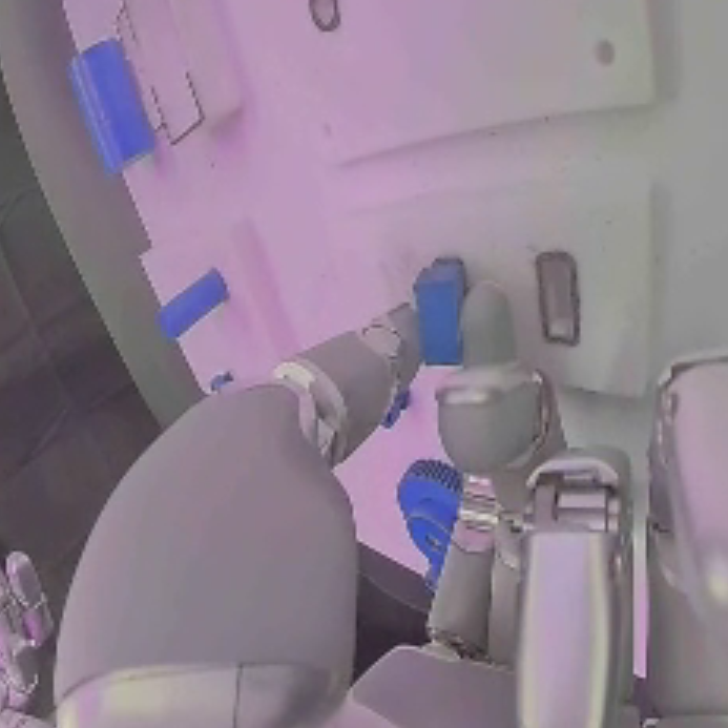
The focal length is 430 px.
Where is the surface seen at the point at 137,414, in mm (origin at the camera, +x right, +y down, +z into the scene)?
(-629, 101, 1095)

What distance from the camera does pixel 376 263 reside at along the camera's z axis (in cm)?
16.0

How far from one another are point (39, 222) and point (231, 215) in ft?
3.166

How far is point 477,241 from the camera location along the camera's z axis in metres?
0.124

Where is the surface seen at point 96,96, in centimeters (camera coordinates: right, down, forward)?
(-15.3, -12.3, 20.4)

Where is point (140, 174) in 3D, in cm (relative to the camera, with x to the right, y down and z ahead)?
(-16.1, -11.0, 27.8)

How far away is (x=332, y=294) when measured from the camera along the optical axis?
19.0 cm

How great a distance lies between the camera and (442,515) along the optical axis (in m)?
0.193

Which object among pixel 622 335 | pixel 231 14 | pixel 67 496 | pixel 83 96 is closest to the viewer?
pixel 622 335

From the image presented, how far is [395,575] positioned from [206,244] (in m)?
0.248

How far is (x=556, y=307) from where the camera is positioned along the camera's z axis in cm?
11.4

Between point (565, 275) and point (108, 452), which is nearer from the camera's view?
point (565, 275)

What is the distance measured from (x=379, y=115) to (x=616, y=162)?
7.0 centimetres

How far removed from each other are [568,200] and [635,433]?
2.53 inches

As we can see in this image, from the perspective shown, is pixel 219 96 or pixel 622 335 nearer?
pixel 622 335

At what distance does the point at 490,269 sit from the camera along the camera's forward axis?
125 mm

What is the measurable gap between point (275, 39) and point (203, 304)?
126mm

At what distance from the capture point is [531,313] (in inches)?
4.78

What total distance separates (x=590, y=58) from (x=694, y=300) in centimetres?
5.5

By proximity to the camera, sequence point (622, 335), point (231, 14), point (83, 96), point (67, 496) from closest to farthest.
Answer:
point (622, 335), point (231, 14), point (83, 96), point (67, 496)

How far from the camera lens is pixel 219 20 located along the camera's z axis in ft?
0.506

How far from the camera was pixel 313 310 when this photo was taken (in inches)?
8.15
